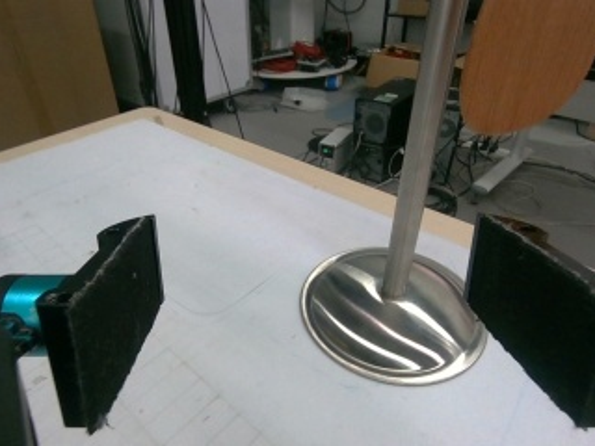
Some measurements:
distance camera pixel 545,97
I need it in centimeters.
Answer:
19.7 cm
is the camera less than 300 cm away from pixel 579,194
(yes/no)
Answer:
yes
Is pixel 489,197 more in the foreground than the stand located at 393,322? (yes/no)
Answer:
no
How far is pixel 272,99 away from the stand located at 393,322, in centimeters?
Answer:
268.4 cm
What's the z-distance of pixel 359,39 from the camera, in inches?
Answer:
132.5 in
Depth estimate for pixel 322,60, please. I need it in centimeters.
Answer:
290.5 cm
